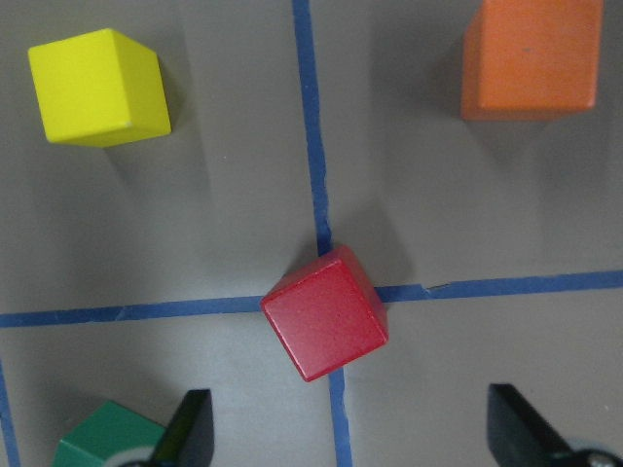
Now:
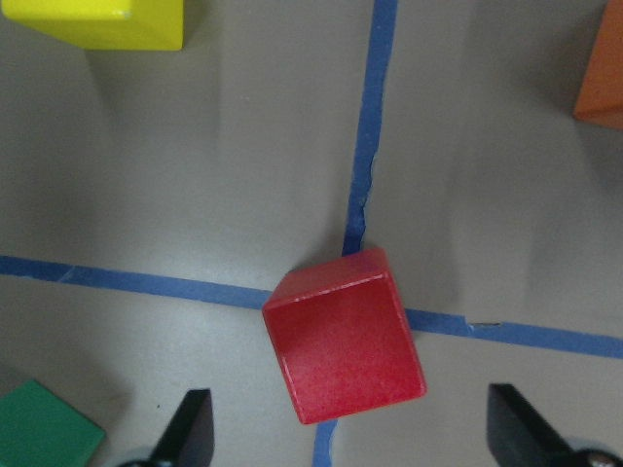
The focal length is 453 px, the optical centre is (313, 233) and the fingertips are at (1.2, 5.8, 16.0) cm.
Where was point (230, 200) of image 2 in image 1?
[228, 233]
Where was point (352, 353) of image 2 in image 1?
[329, 322]
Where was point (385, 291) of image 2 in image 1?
[342, 272]
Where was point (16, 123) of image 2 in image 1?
[65, 210]
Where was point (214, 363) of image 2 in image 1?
[242, 359]
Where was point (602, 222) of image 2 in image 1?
[505, 191]
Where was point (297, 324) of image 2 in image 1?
[287, 311]
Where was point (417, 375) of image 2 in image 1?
[377, 328]
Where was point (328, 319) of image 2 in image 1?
[307, 301]
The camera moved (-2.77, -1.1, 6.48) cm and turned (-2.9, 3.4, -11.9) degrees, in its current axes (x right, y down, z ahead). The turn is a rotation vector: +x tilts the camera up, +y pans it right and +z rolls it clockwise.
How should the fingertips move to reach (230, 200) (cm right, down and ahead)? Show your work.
Match in image 1: (228, 233)
Lens distortion: small
With the camera's turn undone = (228, 233) rotated by (2.9, -3.4, 11.9) degrees = (204, 189)
Parallax in x = 204 - 230 = -26 px
Pixels from centre = 204 - 313 = -109 px
Depth = (focal length * move right - pixels from centre * move ahead) / parallax = (453 * (-2.77) - (-109) * 6.48) / (-26) = (-1254.81 - (-706.32)) / (-26) = -548.49 / (-26) = 21.1 cm
Right of the camera = (x - centre x) * depth / focal length = (230 - 313) * 21.1 / 453 = -3.9 cm
Down from the camera = (y - centre y) * depth / focal length = (200 - 233) * 21.1 / 453 = -1.5 cm
From the fingertips = (right, down, depth) - fingertips = (-3.9, -1.5, 21.1) - (1.2, 5.8, 16.0) = (-5.1, -7.3, 5.1) cm
If I closed now, would that point be between the fingertips? no
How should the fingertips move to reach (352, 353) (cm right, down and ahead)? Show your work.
Match in image 1: (329, 322)
Lens distortion: small
With the camera's turn undone = (329, 322) rotated by (2.9, -3.4, 11.9) degrees = (286, 297)
Parallax in x = 286 - 352 = -66 px
Pixels from centre = 286 - 313 = -27 px
Depth = (focal length * move right - pixels from centre * move ahead) / parallax = (453 * (-2.77) - (-27) * 6.48) / (-66) = (-1254.81 - (-174.96)) / (-66) = -1079.85 / (-66) = 16.4 cm
Right of the camera = (x - centre x) * depth / focal length = (352 - 313) * 16.4 / 453 = 1.4 cm
Down from the camera = (y - centre y) * depth / focal length = (353 - 233) * 16.4 / 453 = 4.3 cm
From the fingertips = (right, down, depth) - fingertips = (1.4, 4.3, 16.4) - (1.2, 5.8, 16.0) = (0.2, -1.5, 0.4) cm
If I closed now, would that point be between the fingertips? maybe
